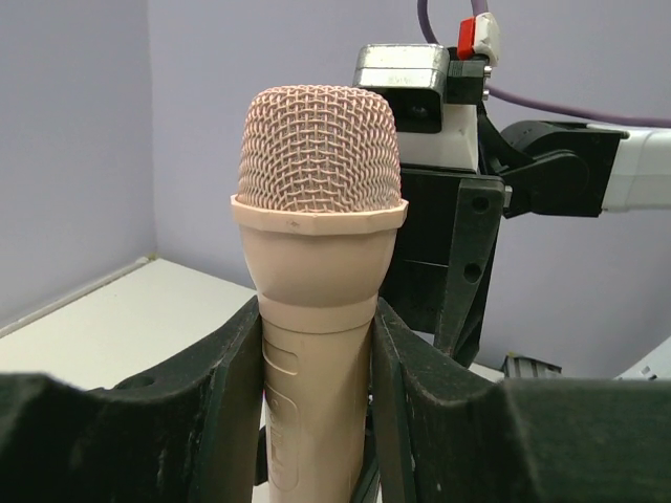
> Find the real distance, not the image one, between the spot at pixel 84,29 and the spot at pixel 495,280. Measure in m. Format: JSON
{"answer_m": 0.746}
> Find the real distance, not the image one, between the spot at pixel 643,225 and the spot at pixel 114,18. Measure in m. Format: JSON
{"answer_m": 0.864}
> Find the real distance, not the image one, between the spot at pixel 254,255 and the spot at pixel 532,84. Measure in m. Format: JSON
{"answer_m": 0.603}
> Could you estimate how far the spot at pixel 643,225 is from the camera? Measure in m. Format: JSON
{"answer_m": 0.593}
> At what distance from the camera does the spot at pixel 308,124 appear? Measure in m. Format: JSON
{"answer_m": 0.088}
